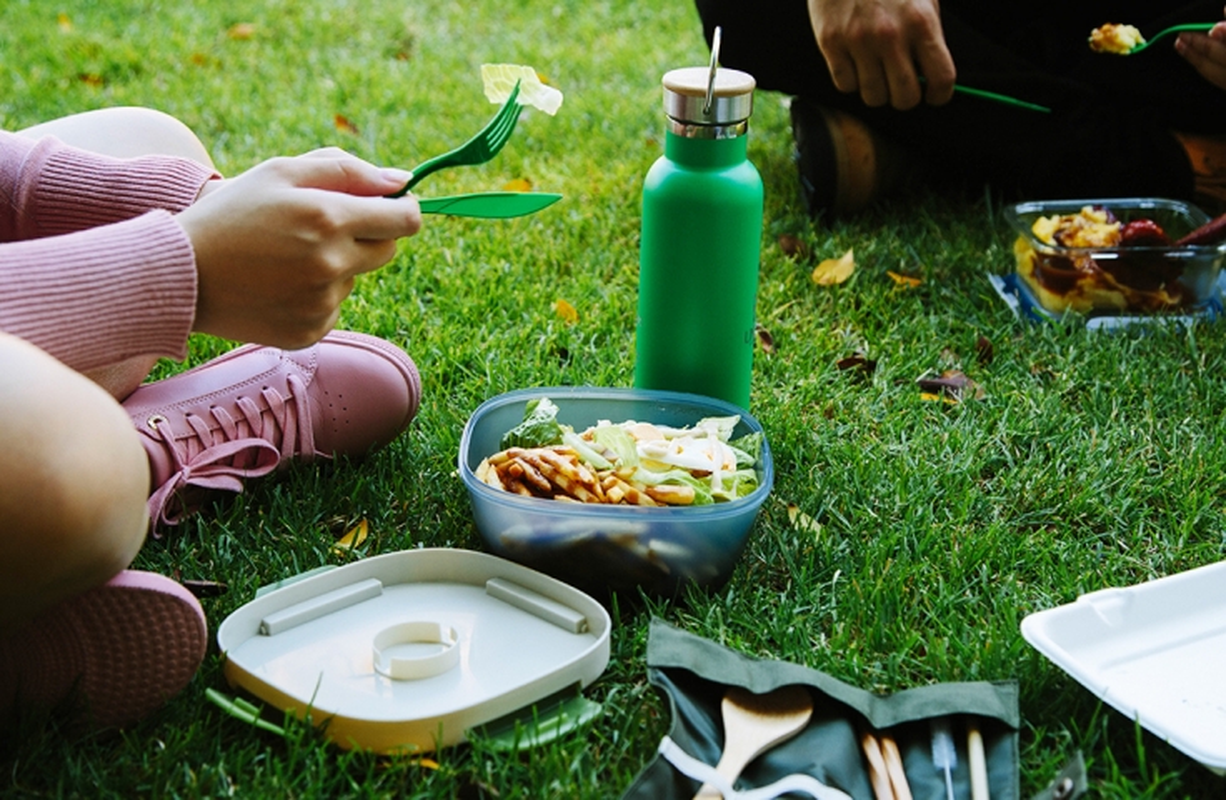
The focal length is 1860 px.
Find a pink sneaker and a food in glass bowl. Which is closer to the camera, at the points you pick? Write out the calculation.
Pink sneaker: pixel (270, 414), depth ≈ 114.0 cm
Food in glass bowl: pixel (1115, 255), depth ≈ 138.6 cm
Comparison: 114.0 < 138.6
Closer to the camera: pink sneaker
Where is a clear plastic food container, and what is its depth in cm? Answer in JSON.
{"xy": [610, 527], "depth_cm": 102.8}
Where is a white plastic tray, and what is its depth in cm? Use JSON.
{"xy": [413, 645], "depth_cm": 100.5}
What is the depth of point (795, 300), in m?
1.409
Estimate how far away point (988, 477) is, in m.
1.197
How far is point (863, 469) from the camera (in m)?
1.174
